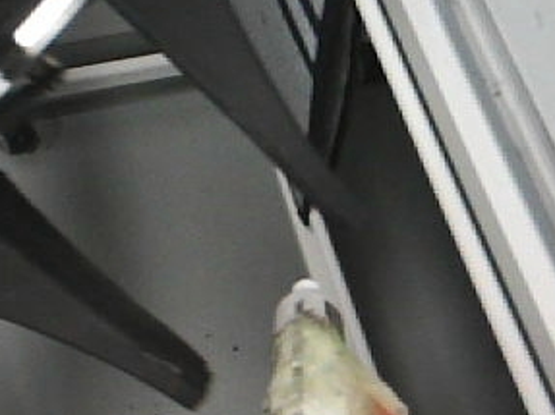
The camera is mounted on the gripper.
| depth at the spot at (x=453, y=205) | 43 cm |
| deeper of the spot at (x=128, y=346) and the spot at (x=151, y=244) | The spot at (x=151, y=244) |
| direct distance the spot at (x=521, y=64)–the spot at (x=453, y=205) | 12 cm |
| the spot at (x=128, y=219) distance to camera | 128 cm |
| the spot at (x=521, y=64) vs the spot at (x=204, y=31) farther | The spot at (x=521, y=64) |
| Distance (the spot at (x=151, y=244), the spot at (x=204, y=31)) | 109 cm |
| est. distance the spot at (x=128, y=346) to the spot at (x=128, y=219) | 110 cm |
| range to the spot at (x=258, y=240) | 127 cm |
